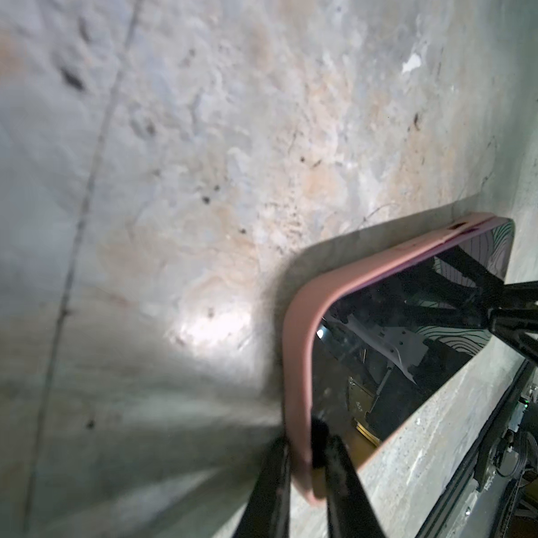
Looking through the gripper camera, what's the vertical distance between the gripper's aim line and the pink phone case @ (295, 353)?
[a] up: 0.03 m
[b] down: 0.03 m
a
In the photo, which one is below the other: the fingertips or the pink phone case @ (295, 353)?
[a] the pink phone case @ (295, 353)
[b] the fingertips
b
